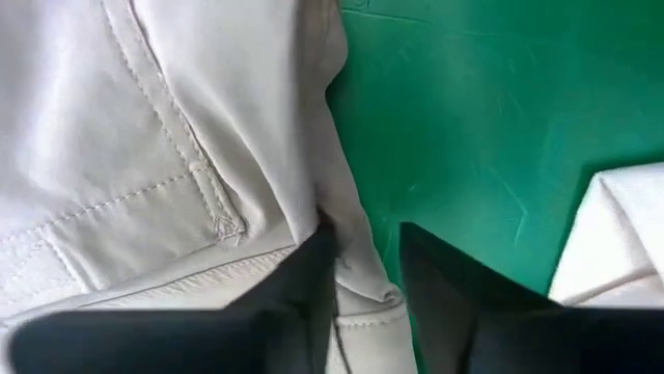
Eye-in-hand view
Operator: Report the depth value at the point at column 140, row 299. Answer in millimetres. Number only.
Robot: 129
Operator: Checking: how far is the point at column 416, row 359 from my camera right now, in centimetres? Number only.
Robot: 13.8
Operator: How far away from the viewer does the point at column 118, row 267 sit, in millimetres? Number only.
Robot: 122
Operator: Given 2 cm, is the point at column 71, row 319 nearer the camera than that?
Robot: No
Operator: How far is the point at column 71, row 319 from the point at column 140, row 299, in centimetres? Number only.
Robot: 11.0
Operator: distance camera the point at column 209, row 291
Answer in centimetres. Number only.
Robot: 12.8
